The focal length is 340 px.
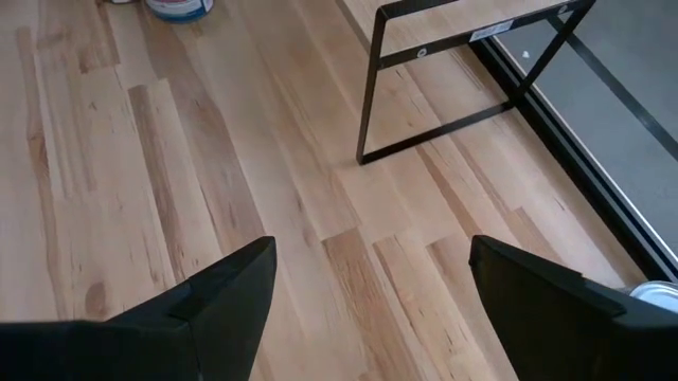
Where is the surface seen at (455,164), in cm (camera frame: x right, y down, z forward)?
(11.7, -2.8, 36.9)

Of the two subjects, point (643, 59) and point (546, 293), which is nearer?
point (546, 293)

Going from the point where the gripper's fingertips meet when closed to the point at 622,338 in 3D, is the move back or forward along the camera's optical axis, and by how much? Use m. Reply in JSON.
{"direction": "back", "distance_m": 0.054}

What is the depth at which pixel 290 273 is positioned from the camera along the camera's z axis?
31.1 cm

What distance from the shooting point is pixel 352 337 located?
0.29m

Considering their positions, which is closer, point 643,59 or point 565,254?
point 565,254

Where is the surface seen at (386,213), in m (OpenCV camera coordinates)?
(0.040, 0.023, 0.341)

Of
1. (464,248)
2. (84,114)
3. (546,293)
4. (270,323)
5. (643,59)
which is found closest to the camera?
(546,293)

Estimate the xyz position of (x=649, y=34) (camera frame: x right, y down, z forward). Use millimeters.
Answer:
(1539, -791, 1722)

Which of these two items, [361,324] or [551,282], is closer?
[551,282]

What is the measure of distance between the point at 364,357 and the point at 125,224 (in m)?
0.25

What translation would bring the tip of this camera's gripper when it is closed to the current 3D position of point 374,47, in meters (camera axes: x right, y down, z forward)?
(0.008, -0.110, 0.110)

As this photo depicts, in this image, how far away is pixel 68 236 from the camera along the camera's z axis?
1.022ft

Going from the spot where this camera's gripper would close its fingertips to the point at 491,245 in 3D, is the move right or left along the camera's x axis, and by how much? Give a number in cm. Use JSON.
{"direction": "right", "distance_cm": 3.0}

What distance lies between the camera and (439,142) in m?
0.38

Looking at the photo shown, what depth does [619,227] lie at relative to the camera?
0.34m

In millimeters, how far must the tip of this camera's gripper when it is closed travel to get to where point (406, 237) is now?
230

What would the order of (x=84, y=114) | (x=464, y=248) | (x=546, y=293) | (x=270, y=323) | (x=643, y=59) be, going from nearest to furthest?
(x=546, y=293)
(x=270, y=323)
(x=464, y=248)
(x=84, y=114)
(x=643, y=59)

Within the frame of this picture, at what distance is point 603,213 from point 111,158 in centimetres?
50.8

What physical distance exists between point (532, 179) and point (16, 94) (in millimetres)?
567

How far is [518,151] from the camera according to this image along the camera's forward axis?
1.247 feet

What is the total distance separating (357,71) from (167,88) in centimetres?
21.9

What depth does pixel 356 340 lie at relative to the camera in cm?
29.2

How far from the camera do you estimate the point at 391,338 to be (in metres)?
0.29

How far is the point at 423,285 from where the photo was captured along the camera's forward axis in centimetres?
31.5

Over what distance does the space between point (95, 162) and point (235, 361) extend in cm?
35.7

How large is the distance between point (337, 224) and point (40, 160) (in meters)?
0.30
